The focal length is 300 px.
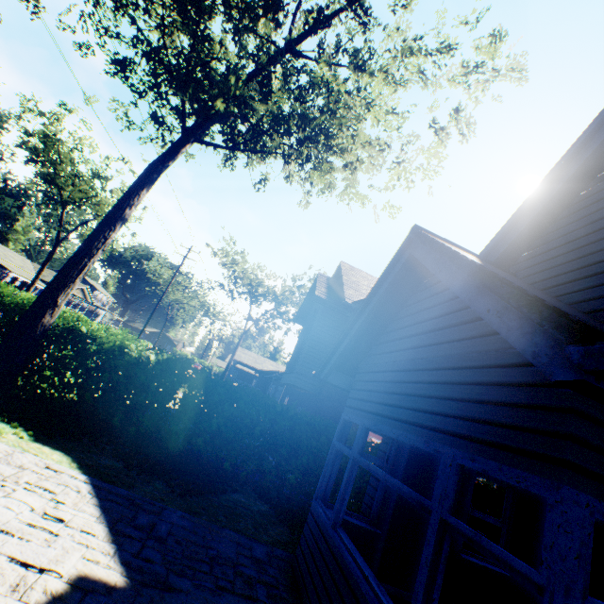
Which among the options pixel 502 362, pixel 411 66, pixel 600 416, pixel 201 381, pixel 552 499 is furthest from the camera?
pixel 411 66

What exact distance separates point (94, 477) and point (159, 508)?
124 cm

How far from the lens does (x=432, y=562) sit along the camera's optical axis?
8.07 ft

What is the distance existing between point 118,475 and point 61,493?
1307 mm

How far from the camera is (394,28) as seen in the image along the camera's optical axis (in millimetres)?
11602

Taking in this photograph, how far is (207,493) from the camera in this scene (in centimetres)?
637

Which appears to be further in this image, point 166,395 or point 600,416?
point 166,395

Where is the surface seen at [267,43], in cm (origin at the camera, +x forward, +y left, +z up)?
(1071, 122, 915)

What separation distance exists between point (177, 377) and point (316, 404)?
19.3 ft

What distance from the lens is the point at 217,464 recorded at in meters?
8.52

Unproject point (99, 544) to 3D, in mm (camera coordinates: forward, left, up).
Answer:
(3664, 2456, -2937)

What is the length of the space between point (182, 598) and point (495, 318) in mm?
4373

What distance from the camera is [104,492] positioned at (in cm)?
481

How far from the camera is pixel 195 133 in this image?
964 centimetres

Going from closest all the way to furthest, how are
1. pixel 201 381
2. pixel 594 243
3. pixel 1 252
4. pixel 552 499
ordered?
1. pixel 552 499
2. pixel 594 243
3. pixel 201 381
4. pixel 1 252

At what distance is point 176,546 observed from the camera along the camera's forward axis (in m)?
4.23

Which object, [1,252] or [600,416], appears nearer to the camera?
[600,416]

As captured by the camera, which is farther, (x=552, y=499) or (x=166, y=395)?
(x=166, y=395)

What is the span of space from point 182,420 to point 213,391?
49.4 inches

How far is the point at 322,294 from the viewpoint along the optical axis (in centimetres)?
1327

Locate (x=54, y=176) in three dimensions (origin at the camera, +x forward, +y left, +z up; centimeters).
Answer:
(3559, 2920, 1474)

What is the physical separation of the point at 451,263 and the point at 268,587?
16.1 feet

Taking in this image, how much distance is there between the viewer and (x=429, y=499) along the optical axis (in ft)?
19.6
